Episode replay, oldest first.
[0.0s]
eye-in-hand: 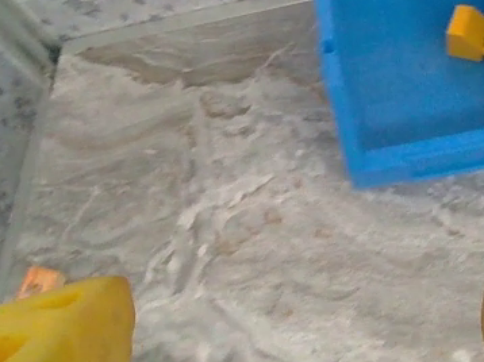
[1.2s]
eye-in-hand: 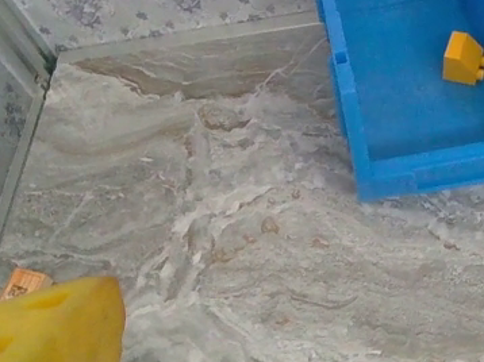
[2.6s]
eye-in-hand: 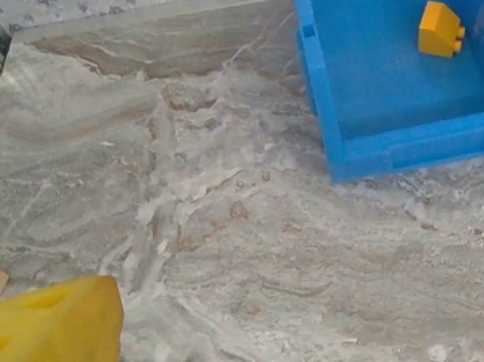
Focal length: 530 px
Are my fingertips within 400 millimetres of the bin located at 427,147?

yep

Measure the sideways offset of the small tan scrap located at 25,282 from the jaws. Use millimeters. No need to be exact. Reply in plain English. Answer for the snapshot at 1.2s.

217 millimetres left to line up with the small tan scrap located at 25,282.

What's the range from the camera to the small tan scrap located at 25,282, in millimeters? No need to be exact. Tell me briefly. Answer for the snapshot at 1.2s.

Around 409 millimetres.

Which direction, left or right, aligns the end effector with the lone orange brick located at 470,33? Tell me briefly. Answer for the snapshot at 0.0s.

Right, judging by the image.

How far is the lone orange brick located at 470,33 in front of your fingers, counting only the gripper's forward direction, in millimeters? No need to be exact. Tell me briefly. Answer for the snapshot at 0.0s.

About 351 millimetres along the axis.

